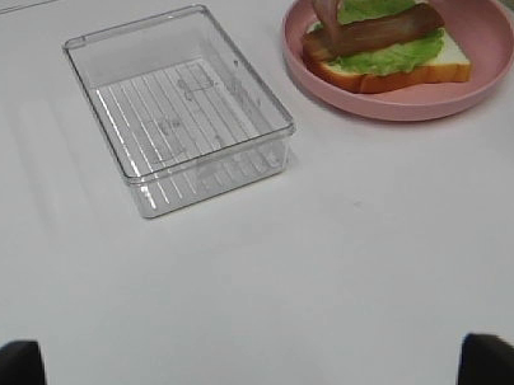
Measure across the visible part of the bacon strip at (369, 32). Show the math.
Actual size ≈ 12.7 cm
Endpoints: (305, 49), (440, 15)
Apparent size = √((440 - 305)² + (49 - 15)²) = 139 px
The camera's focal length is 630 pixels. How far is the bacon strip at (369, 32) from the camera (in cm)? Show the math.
Depth = focal length · actual size / apparent size = 630 · 12.7 / 139 = 57.6 cm
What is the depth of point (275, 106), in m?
0.49
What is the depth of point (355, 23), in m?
0.57
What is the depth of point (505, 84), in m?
0.57
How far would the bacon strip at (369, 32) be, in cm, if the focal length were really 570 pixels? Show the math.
Depth = focal length · actual size / apparent size = 570 · 12.7 / 139 = 52.1 cm
